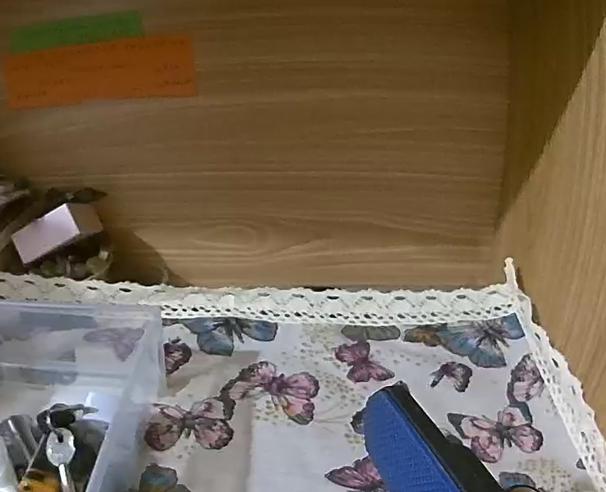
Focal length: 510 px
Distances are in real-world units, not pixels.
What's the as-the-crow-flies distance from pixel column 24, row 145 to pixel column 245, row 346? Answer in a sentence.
The segment joining pixel column 24, row 145 and pixel column 245, row 346 has a length of 12.4 inches.

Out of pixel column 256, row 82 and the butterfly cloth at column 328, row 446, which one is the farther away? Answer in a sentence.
When pixel column 256, row 82 and the butterfly cloth at column 328, row 446 are compared by camera distance, the farther is pixel column 256, row 82.

